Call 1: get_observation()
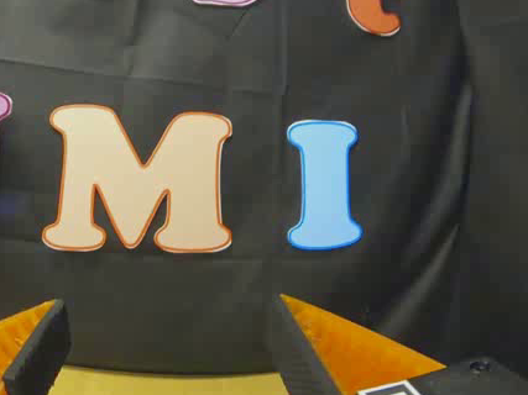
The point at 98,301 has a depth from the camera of 67 cm.
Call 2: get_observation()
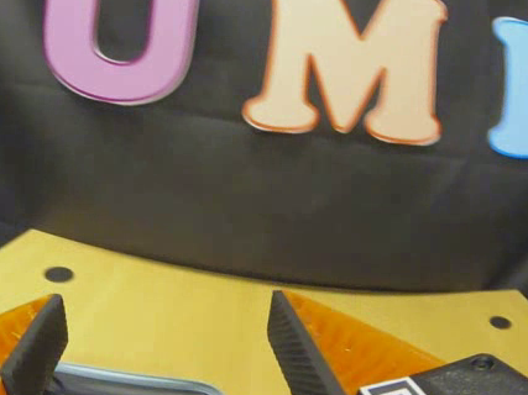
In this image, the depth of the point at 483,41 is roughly 56 cm.
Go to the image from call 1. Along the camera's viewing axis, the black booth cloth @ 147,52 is 64 cm out.
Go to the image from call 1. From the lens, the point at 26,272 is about 62 cm away.
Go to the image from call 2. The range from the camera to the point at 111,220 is 69 cm.
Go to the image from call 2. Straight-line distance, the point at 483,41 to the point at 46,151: 81 cm.
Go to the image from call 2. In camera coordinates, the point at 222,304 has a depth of 63 cm.
